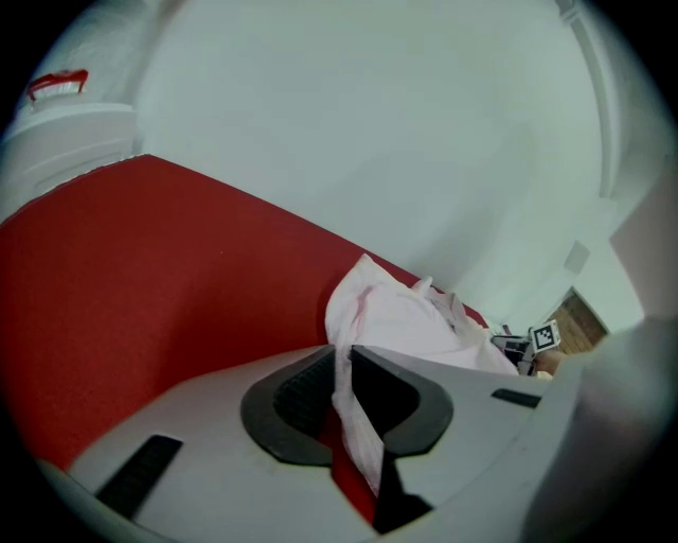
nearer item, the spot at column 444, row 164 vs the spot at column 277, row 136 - The spot at column 277, row 136.
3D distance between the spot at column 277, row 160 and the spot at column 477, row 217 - 46 cm.
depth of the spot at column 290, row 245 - 20 cm.
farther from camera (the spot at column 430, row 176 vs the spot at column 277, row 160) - The spot at column 430, row 176.
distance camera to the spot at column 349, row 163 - 24 cm.
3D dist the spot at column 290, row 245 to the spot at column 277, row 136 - 18 cm.
